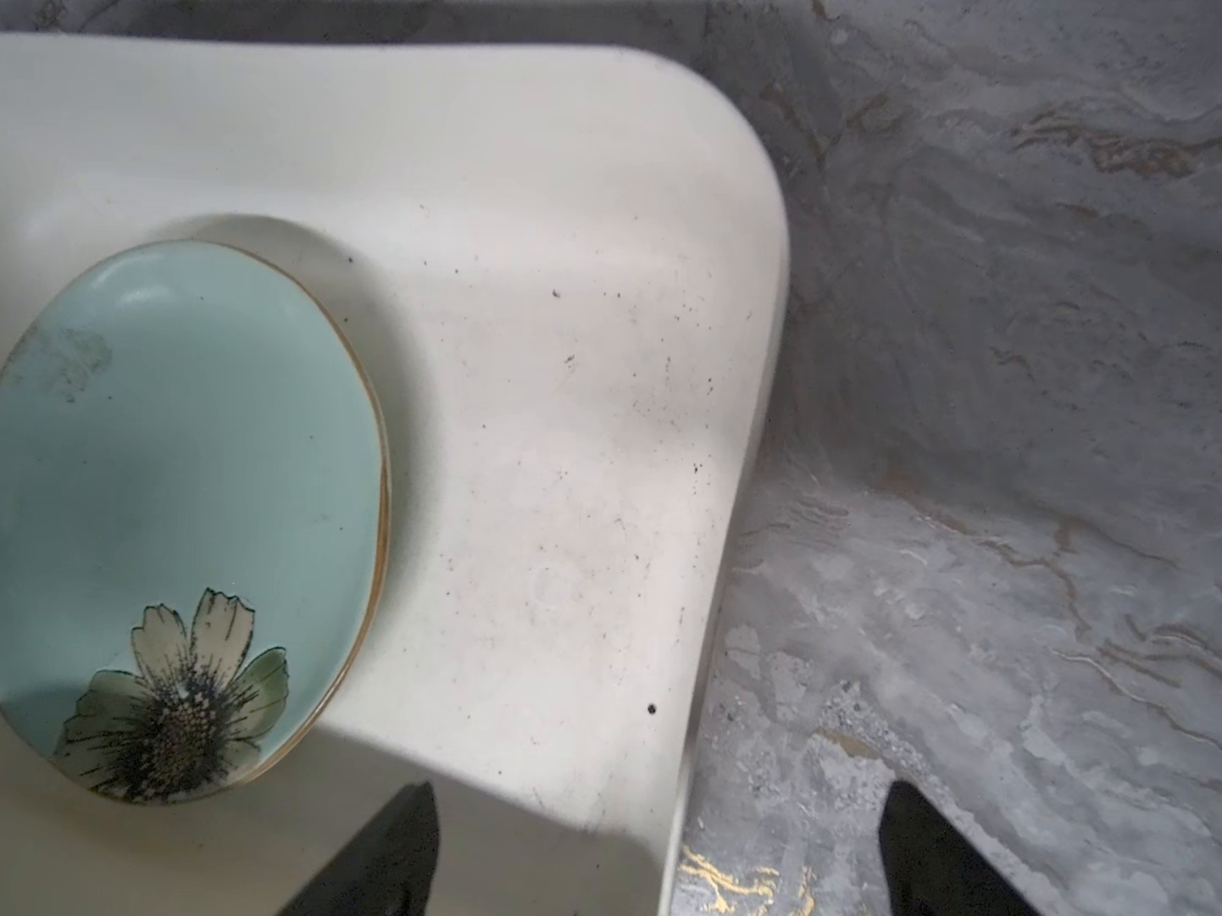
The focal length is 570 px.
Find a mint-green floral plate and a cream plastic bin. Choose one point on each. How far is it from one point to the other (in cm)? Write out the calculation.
Mint-green floral plate: at (172, 492), depth: about 22.5 cm
Cream plastic bin: at (575, 439), depth: about 20.6 cm
Gap across the image: about 16.2 cm
Depth gap = 22.5 - 20.6 = 1.9 cm
Total distance = sqrt(gap across the image^2 + depth gap^2) = sqrt(16.2^2 + 1.9^2) = 16.3 cm
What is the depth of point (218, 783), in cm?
20.7
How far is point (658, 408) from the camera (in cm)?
20.1
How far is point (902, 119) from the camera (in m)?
0.19
